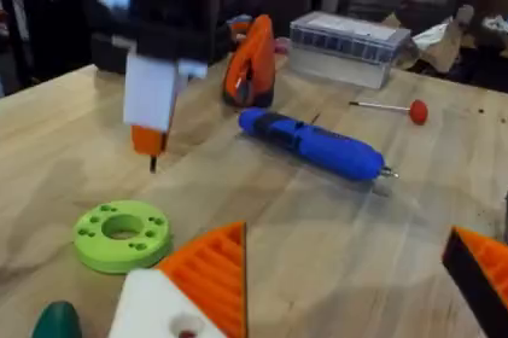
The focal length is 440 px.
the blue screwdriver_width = 4.2 cm
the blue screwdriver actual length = 22.4 cm
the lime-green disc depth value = 43.2 cm
